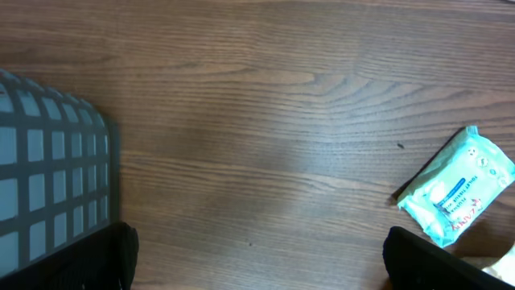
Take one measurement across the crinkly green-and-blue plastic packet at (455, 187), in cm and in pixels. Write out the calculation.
True size ~ 12.1 cm
Edges: (420, 224), (496, 146)
Apparent size = sqrt((496 - 420)**2 + (224 - 146)**2) = 109 px
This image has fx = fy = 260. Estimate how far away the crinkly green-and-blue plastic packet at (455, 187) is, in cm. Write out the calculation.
Distance = focal length * true size / apparent size = 260 * 12.1 / 109 = 28.9 cm
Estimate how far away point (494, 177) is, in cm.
28.6
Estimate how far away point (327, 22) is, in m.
0.32
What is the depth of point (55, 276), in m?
0.06
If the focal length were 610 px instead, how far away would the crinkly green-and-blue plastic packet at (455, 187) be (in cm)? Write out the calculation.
Distance = focal length * true size / apparent size = 610 * 12.1 / 109 = 67.7 cm
